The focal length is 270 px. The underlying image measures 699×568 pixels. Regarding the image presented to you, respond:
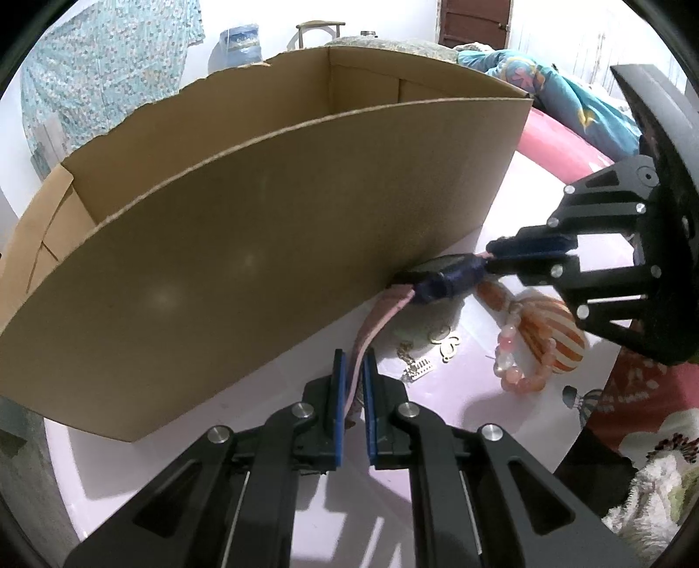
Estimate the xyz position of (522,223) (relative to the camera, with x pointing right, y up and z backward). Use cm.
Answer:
(15.0, 6.2, -19.3)

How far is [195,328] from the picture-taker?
0.079 metres

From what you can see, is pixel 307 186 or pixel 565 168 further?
pixel 565 168

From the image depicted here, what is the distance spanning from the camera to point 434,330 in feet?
0.474

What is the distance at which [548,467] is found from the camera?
0.315 ft

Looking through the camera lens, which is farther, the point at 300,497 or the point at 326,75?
the point at 326,75

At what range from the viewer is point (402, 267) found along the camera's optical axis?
0.149 meters

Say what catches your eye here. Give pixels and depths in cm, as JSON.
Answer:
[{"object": "wristwatch", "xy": [441, 275], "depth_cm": 11.7}, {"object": "cardboard box", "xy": [271, 244], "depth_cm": 7.5}, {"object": "pale tabletop", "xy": [458, 393], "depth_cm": 12.5}]

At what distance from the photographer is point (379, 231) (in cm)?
10.5

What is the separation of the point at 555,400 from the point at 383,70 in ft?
0.905

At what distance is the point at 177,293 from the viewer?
0.064 m

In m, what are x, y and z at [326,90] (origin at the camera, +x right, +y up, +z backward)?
(-0.025, 0.222, -0.231)

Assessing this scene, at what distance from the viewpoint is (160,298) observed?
60 millimetres

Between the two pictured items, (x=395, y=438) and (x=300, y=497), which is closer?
(x=395, y=438)

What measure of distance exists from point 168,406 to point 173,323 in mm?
64

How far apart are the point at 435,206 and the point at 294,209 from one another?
0.252 ft

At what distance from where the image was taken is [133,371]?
70mm

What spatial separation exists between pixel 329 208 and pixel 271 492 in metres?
0.076
